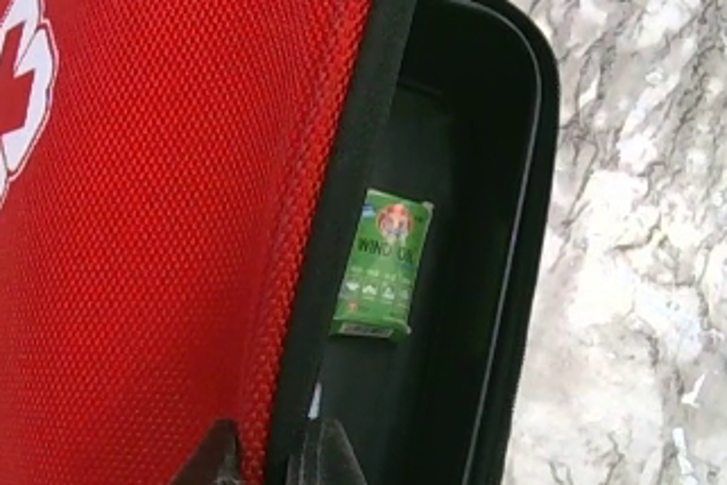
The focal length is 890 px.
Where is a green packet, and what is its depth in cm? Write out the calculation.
Position in the image: (377, 295)
Opposite edges: (368, 337), (399, 197)
Apparent size = √((399 - 368)² + (337 - 197)²) = 143 px
Real size ≈ 5.9 cm
Depth = focal length × real size / apparent size = 890 × 5.9 / 143 = 36.7 cm
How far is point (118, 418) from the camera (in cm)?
15.1
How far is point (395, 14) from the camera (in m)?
0.13
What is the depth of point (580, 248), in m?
0.42
